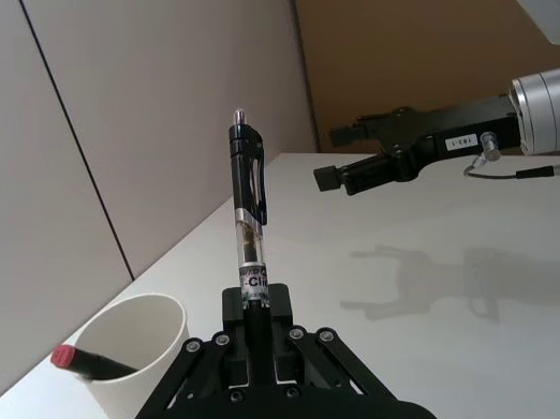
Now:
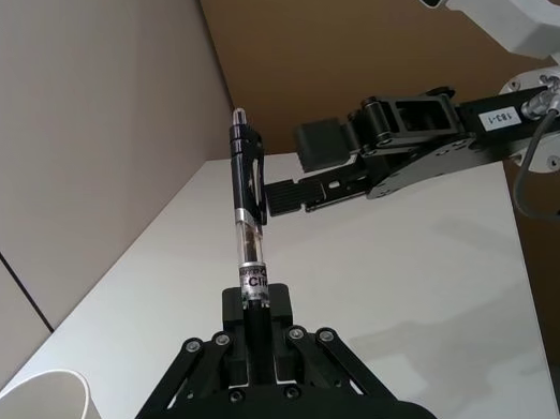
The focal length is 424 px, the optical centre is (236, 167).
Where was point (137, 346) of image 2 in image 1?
[213, 300]
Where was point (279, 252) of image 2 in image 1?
[352, 237]
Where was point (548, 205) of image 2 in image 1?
out of view
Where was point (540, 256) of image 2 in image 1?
out of view
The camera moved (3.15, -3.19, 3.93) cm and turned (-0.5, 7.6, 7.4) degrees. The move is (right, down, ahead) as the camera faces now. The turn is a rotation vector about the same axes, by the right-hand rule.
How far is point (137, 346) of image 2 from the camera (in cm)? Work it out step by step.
In image 1: (213, 300)
Lens distortion: small
Without the rotation = (213, 300) rotated by (0.5, -7.6, -7.4) degrees = (174, 303)
Disparity in y = 303 - 346 = -43 px
Pixels from centre = 303 - 167 = 136 px
Depth = (focal length · move down - pixels from centre · move ahead) / disparity = (424 · (-3.19) - 136 · 3.93) / (-43) = (-1352.56 - 534.48) / (-43) = -1887.04 / (-43) = 43.9 cm
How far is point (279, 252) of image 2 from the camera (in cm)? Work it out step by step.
In image 1: (352, 237)
Lens distortion: small
Without the rotation = (352, 237) rotated by (0.5, -7.6, -7.4) degrees = (301, 220)
Disparity in y = 220 - 252 = -32 px
Pixels from centre = 220 - 167 = 53 px
Depth = (focal length · move down - pixels from centre · move ahead) / disparity = (424 · (-3.19) - 53 · 3.93) / (-32) = (-1352.56 - 208.29) / (-32) = -1560.85 / (-32) = 48.8 cm
